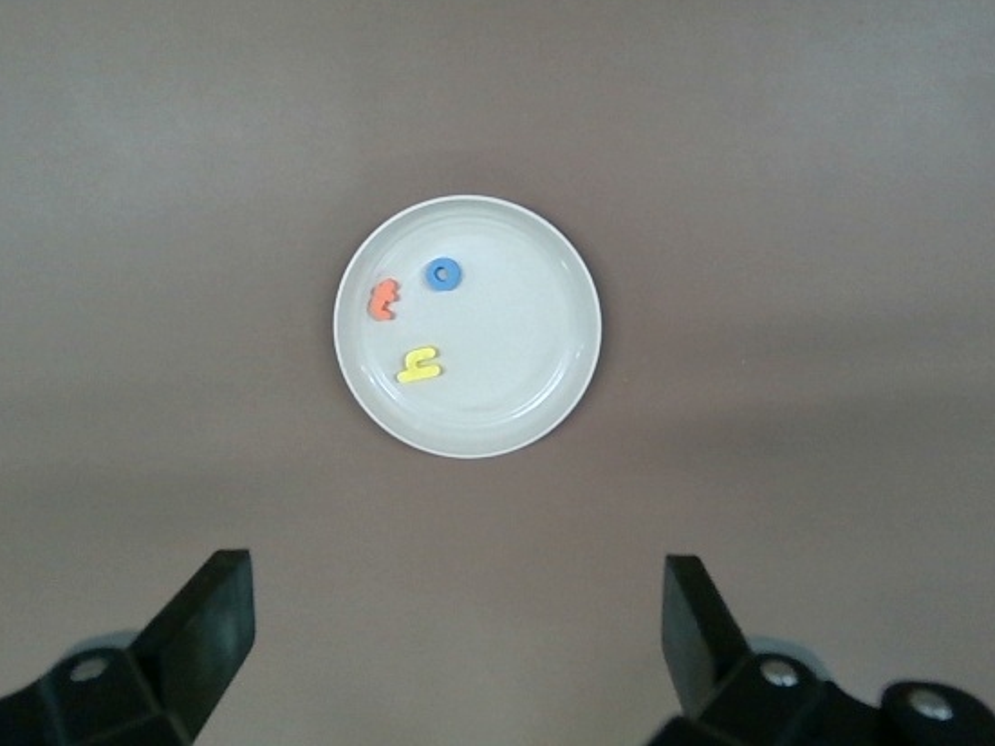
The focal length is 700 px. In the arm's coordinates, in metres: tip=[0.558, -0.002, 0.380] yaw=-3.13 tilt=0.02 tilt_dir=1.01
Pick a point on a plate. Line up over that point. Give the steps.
Plate: pixel (466, 313)
Spot straight below the gripper: (495, 329)
Offset right in the picture: about -0.022 m
Offset up in the picture: about 0.012 m
Picture right, in the arm's axes = (cos(yaw), sin(yaw)) = (cos(-3.13), sin(-3.13)) = (-1.000, -0.012)
Picture up, in the arm's axes = (-sin(yaw), cos(yaw)) = (0.012, -1.000)
Move = offset right * picture right + offset up * picture up = -0.022 * (-1.000, -0.012) + 0.012 * (0.012, -1.000) = (0.022, -0.012) m
Goal = tip + move = (0.558, -0.002) + (0.022, -0.012) = (0.580, -0.014) m
Length of the move = sqrt(0.022^2 + (-0.012)^2) = 0.025 m
Lined up to begin with (within 0.02 m)? 0.025 >= 0.02, so no
